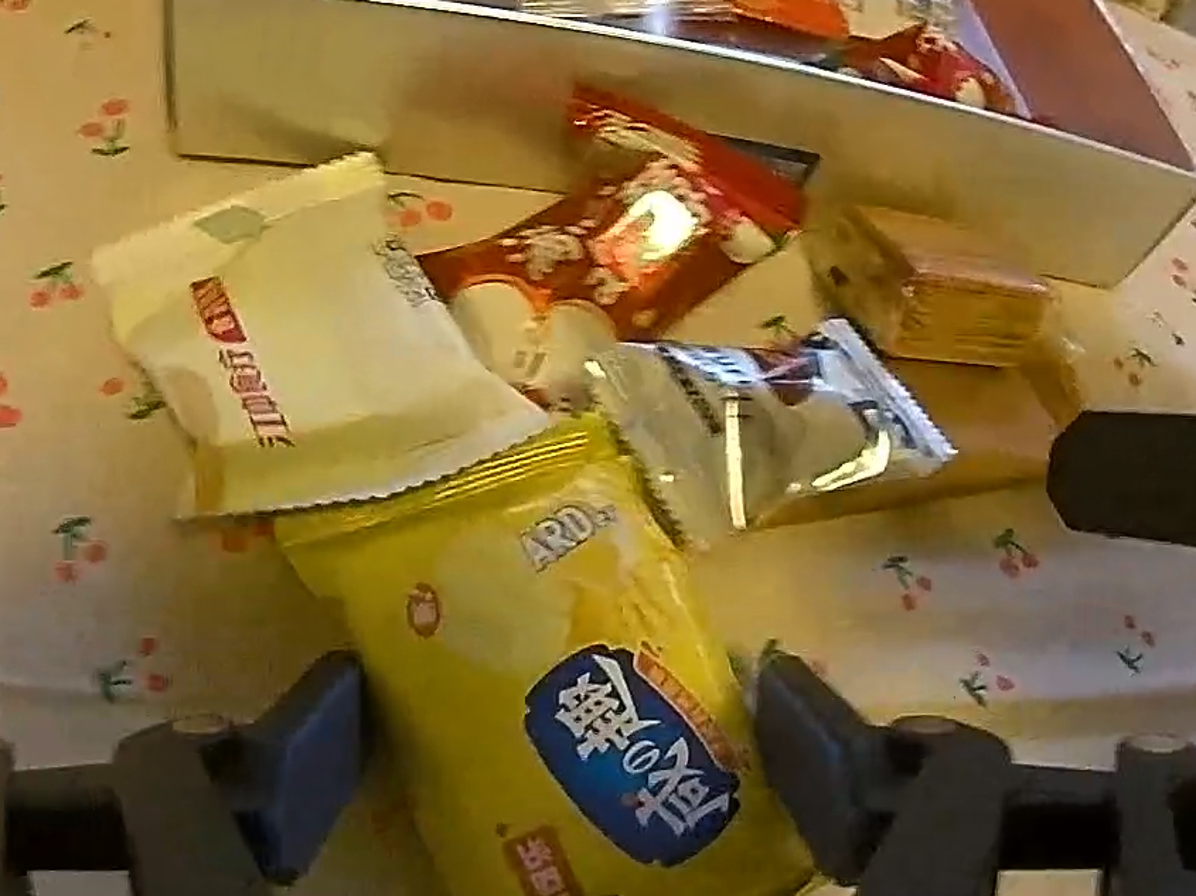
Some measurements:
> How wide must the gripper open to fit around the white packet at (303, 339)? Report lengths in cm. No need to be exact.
approx. 5 cm
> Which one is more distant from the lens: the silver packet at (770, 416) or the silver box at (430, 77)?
the silver box
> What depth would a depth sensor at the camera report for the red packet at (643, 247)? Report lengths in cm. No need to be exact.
approx. 19 cm
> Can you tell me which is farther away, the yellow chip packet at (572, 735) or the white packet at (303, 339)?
the white packet
